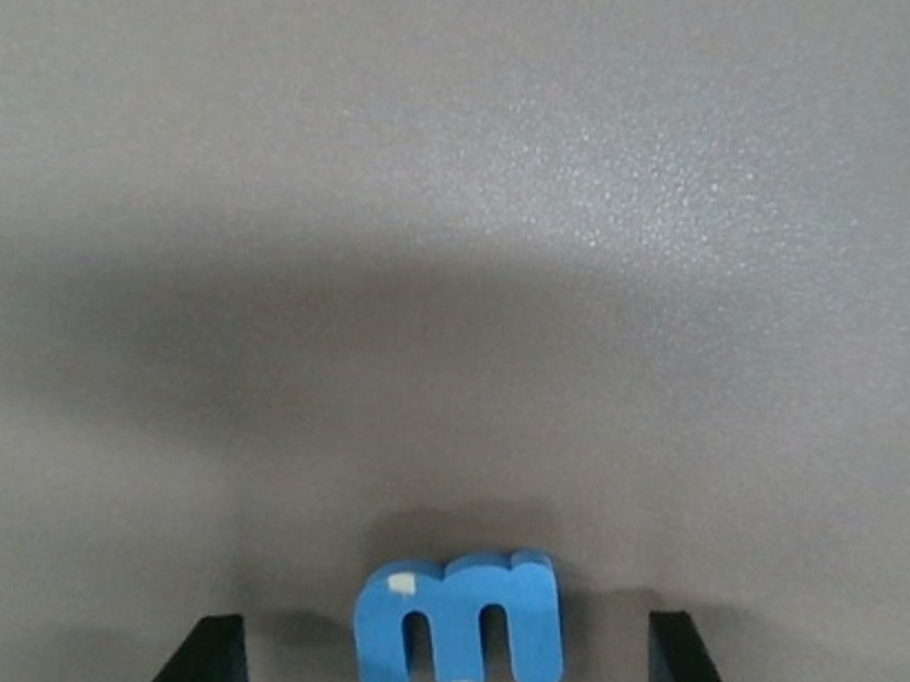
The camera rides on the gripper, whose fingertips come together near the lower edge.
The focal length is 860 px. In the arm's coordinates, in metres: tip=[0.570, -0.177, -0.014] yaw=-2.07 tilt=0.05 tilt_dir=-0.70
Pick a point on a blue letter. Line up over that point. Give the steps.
Blue letter: pixel (450, 596)
Where the gripper would land: (446, 658)
Gap right in the image ≈ 0.002 m
Gap up in the image ≈ 0.018 m
Image right, in the arm's axes = (cos(yaw), sin(yaw)) = (cos(-2.07), sin(-2.07)) = (-0.479, -0.878)
Image up, in the arm's axes = (-sin(yaw), cos(yaw)) = (0.878, -0.479)
Move = gap right × image right + gap up × image up = 0.002 × (-0.479, -0.878) + 0.018 × (0.878, -0.479) = (0.015, -0.010) m
New position = tip + move = (0.570, -0.177) + (0.015, -0.010) = (0.585, -0.187) m
Length of the move = √(0.015² + (-0.010)²) = 0.018 m
Lined up before moving (within 0.02 m)? 0.018 < 0.02, so yes
